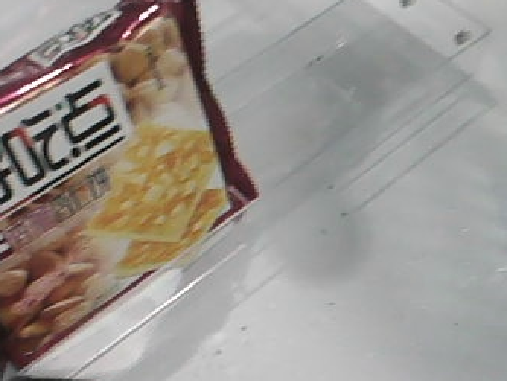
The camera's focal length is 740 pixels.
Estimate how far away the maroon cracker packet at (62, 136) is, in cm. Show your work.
Real size ~ 11.2 cm
Opposite edges: (14, 64), (151, 271)
Size in the image = sqrt((151 - 14)**2 + (271 - 64)**2) = 248 px
Depth = focal length * real size / size in the image = 740 * 11.2 / 248 = 33.4 cm
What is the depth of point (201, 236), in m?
0.370
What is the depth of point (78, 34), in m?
0.300
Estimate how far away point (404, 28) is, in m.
0.480
